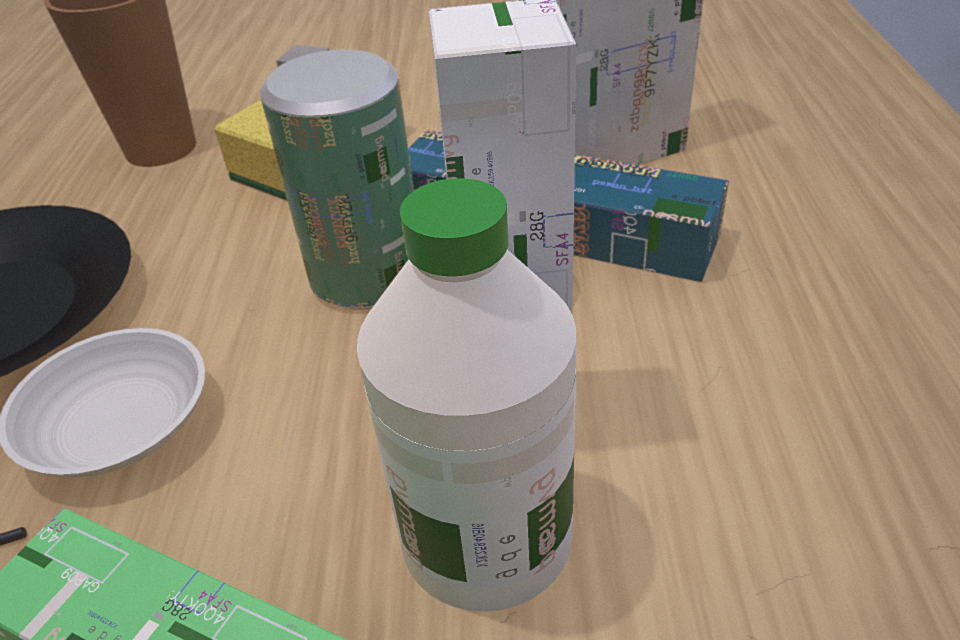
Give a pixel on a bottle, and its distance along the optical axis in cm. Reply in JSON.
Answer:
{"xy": [473, 403], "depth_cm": 23.1}

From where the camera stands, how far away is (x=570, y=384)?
0.254 meters

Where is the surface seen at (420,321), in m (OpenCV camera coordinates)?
(-0.017, 0.000, 0.232)

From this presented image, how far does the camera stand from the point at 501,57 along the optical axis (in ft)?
0.810

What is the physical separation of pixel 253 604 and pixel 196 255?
0.895ft

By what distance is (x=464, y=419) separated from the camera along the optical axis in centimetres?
23.3

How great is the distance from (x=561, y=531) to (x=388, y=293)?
11.5 cm

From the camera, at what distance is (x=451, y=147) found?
0.266m

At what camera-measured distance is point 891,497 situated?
0.330 metres

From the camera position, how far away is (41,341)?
42.6 cm

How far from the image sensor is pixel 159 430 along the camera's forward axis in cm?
37.9

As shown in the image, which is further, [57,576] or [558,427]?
[57,576]

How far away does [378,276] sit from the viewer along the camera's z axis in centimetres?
42.5

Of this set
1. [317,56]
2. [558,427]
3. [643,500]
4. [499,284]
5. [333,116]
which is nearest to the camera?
[499,284]

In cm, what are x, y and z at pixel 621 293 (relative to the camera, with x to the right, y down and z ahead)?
(7.7, -1.4, 43.8)

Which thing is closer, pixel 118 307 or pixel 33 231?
pixel 118 307

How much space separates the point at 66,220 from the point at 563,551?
376 millimetres

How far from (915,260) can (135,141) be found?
0.500 metres
